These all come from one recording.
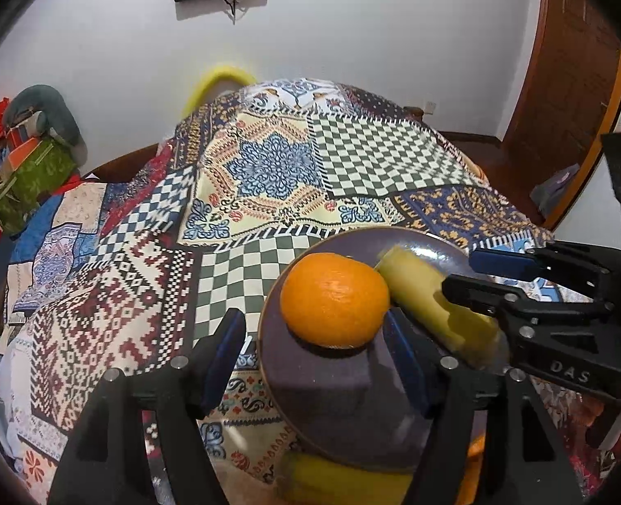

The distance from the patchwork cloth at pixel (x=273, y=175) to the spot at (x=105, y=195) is 0.630 m.
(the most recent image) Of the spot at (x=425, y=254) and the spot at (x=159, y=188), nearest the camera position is the spot at (x=425, y=254).
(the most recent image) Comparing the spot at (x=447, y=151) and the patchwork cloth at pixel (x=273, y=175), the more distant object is the spot at (x=447, y=151).
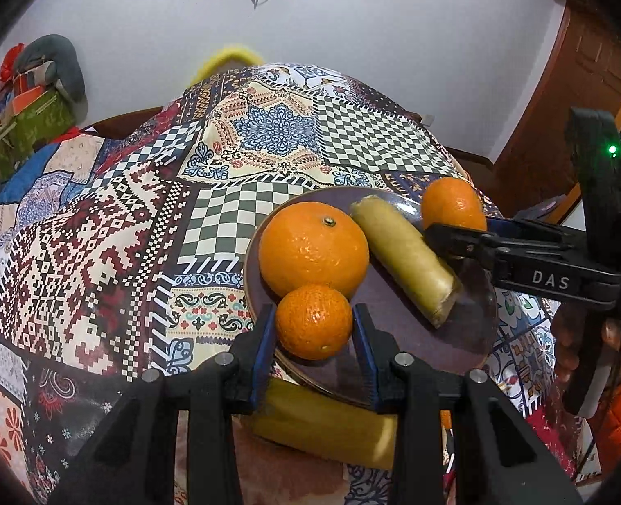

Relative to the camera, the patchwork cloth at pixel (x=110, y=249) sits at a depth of 0.136 m.
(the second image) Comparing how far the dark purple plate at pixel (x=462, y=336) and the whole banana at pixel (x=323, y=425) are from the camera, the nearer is the whole banana.
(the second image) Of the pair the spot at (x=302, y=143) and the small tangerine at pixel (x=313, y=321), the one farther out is the spot at (x=302, y=143).
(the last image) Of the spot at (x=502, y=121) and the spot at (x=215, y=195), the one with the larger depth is the spot at (x=502, y=121).
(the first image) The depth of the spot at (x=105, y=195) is 0.556 m.
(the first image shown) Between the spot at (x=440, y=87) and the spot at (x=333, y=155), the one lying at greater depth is the spot at (x=440, y=87).
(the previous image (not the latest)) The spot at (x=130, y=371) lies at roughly 0.129 m from the camera.
